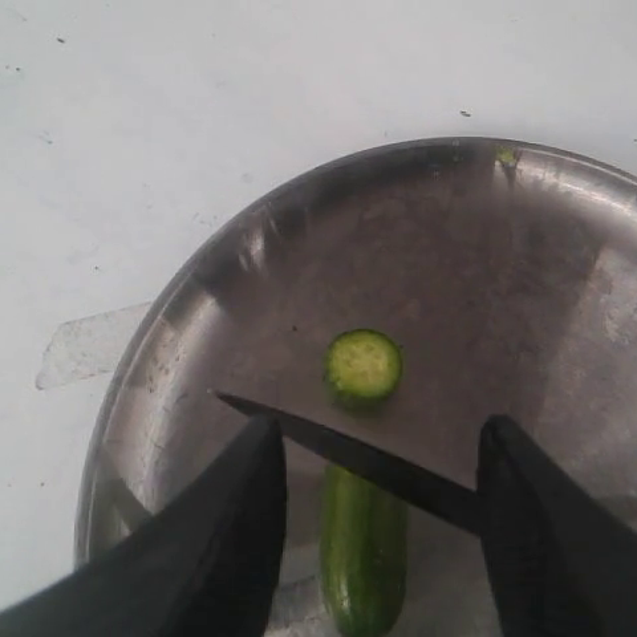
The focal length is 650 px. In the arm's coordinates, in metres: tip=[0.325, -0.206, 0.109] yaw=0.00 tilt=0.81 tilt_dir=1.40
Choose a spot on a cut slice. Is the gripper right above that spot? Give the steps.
Cut slice: pixel (365, 366)
Going straight down, the gripper lands at: (339, 505)
Gap right in the picture ≈ 0.008 m
Gap up in the picture ≈ 0.042 m
Picture right, in the arm's axes = (cos(yaw), sin(yaw)) = (cos(0.00), sin(0.00)) = (1.000, 0.000)
Picture up, in the arm's axes = (-sin(yaw), cos(yaw)) = (0.000, 1.000)
Move = gap right × picture right + gap up × picture up = 0.008 × (1.000, 0.000) + 0.042 × (0.000, 1.000) = (0.008, 0.042) m
Goal = tip + move = (0.325, -0.206) + (0.008, 0.042) = (0.333, -0.164) m
Length of the move = √(0.008² + 0.042²) = 0.043 m
Lined up (within 0.02 m)? 0.043 ≥ 0.02, so no
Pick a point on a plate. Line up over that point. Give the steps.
Plate: pixel (616, 332)
Going straight down, the gripper lands at: (339, 505)
Gap right in the picture ≈ 0.103 m
Gap up in the picture ≈ 0.066 m
Picture right, in the arm's axes = (cos(yaw), sin(yaw)) = (cos(0.00), sin(0.00)) = (1.000, 0.000)
Picture up, in the arm's axes = (-sin(yaw), cos(yaw)) = (0.000, 1.000)
Move = gap right × picture right + gap up × picture up = 0.103 × (1.000, 0.000) + 0.066 × (0.000, 1.000) = (0.103, 0.066) m
Goal = tip + move = (0.325, -0.206) + (0.103, 0.066) = (0.428, -0.140) m
Length of the move = √(0.103² + 0.066²) = 0.122 m
Lined up before moving (within 0.02 m)? 0.122 ≥ 0.02, so no
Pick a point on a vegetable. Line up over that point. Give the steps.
Vegetable: pixel (365, 572)
Going straight down, the gripper lands at: (339, 505)
Gap right in the picture ≈ 0.007 m
Gap up in the picture ≈ -0.016 m
Picture right, in the arm's axes = (cos(yaw), sin(yaw)) = (cos(0.00), sin(0.00)) = (1.000, 0.000)
Picture up, in the arm's axes = (-sin(yaw), cos(yaw)) = (0.000, 1.000)
Move = gap right × picture right + gap up × picture up = 0.007 × (1.000, 0.000) + (-0.016) × (0.000, 1.000) = (0.007, -0.016) m
Goal = tip + move = (0.325, -0.206) + (0.007, -0.016) = (0.332, -0.222) m
Length of the move = √(0.007² + (-0.016)²) = 0.017 m
Lined up before moving (within 0.02 m)? 0.017 < 0.02, so yes
